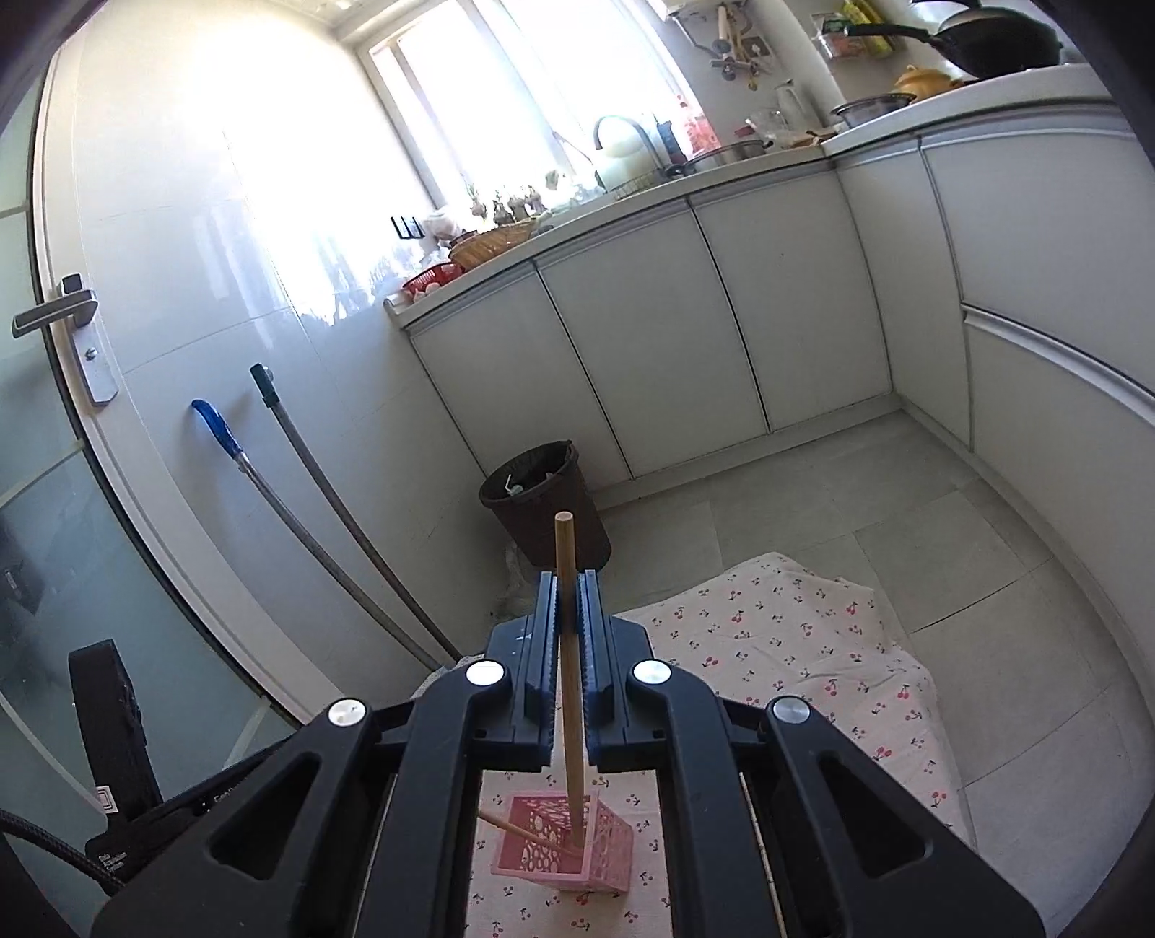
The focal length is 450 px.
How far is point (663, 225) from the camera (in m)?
0.909
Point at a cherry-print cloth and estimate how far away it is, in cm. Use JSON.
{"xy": [764, 630], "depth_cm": 43.3}
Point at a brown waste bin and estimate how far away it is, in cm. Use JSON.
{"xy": [555, 496], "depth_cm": 99.3}
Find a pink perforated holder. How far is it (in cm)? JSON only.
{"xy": [539, 815], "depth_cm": 28.4}
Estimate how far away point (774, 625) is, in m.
0.432
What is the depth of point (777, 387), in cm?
106.5
